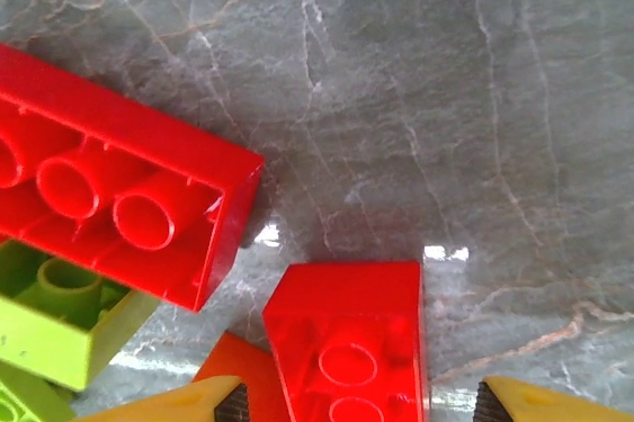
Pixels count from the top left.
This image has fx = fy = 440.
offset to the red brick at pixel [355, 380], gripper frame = 0.001 m left, 0.001 m up, 0.003 m forward
